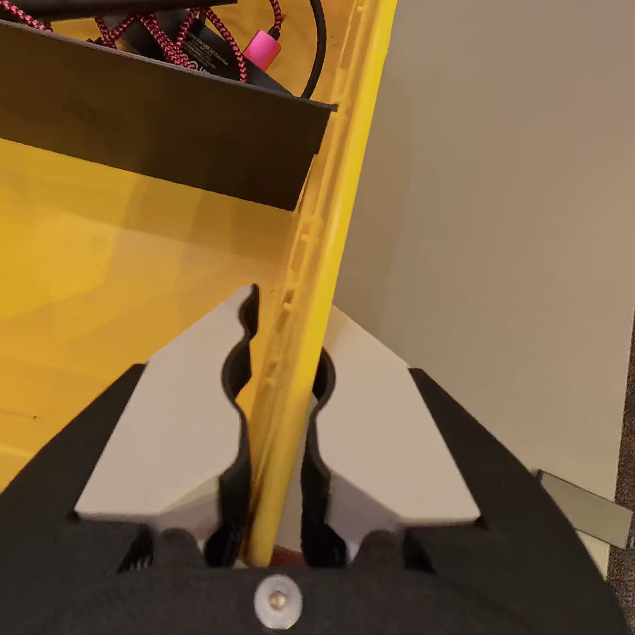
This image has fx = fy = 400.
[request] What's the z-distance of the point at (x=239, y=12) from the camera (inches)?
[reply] about 8.9 inches
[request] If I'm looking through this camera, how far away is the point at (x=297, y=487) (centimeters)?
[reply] about 18.0 centimeters
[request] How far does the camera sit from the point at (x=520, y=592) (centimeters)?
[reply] about 5.7 centimeters
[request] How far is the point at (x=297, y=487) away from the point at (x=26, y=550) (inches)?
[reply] about 5.4 inches
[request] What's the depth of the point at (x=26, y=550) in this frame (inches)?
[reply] about 2.1 inches
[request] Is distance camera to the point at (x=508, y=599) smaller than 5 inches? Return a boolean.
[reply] true
